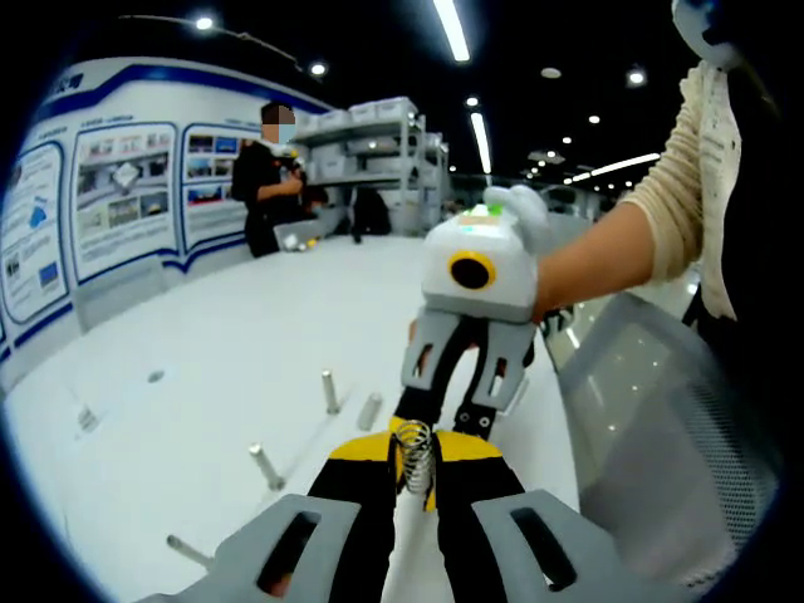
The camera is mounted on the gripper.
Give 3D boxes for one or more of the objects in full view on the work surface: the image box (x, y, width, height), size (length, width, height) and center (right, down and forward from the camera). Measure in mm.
- metal cylinder: [249, 443, 36, 47], [16, 7, 57], [-113, 142, 171] mm

